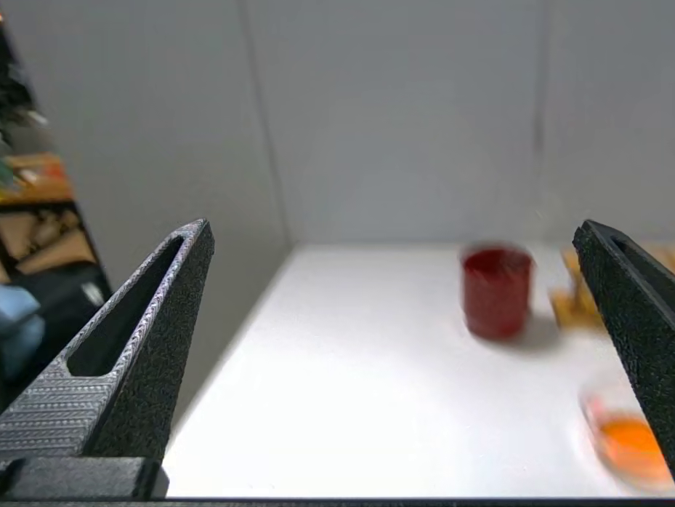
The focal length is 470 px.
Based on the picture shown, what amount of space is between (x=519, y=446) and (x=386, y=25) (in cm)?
54.9

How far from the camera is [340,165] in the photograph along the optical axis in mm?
749

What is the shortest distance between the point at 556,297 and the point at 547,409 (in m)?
0.202

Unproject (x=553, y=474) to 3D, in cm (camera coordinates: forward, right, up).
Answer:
(38.9, 18.3, -18.7)

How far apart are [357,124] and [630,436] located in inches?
20.69

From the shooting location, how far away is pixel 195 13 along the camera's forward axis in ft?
2.320

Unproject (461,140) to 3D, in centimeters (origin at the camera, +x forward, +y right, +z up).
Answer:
(67.8, 18.2, 16.6)

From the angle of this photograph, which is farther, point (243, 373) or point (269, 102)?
point (269, 102)

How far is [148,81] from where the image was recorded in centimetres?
77.8

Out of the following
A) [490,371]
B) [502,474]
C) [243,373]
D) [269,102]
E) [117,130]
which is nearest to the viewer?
[502,474]

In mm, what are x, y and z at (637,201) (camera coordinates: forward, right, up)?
(644, 428, 74)

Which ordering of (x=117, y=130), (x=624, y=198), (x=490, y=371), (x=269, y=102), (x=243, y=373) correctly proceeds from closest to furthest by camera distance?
1. (x=490, y=371)
2. (x=243, y=373)
3. (x=624, y=198)
4. (x=269, y=102)
5. (x=117, y=130)

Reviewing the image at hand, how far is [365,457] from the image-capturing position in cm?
43.4

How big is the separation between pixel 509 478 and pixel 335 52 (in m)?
0.580

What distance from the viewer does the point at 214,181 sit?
0.829 meters

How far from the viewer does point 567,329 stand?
559mm

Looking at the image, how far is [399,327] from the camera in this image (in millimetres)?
614

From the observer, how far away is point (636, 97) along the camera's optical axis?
589 millimetres

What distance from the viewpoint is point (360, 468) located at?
0.425 metres

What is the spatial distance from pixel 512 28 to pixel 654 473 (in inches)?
20.75

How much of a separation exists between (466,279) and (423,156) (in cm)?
24.0

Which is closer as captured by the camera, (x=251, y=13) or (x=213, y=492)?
(x=213, y=492)

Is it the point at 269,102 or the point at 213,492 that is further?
the point at 269,102
